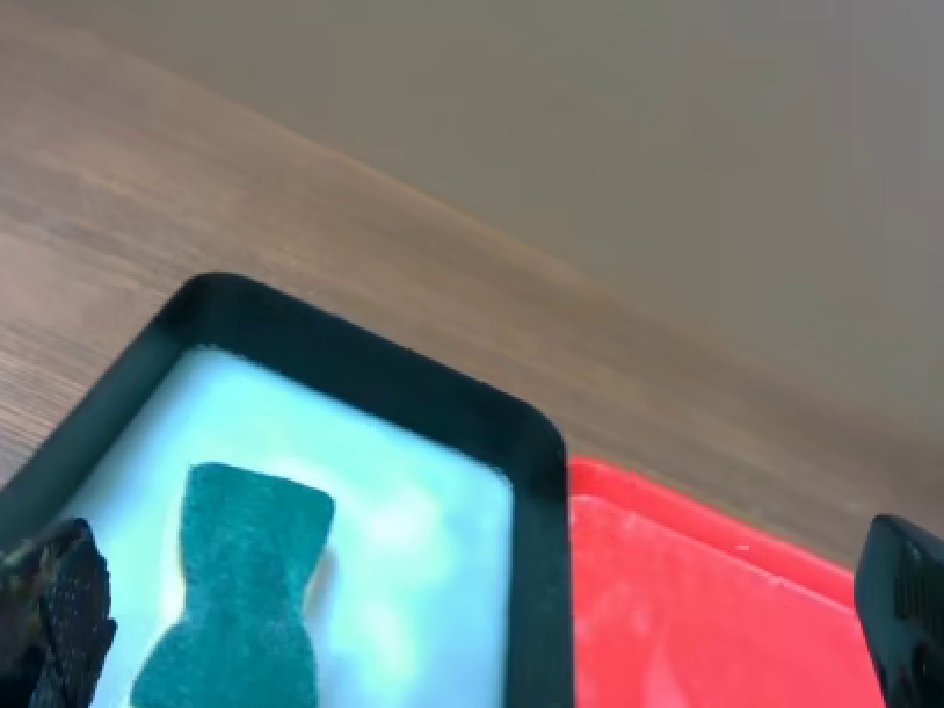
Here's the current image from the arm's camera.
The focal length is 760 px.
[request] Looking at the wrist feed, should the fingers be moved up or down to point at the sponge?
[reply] down
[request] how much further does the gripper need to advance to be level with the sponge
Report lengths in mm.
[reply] about 77 mm
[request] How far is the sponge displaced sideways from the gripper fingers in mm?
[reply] 72 mm left
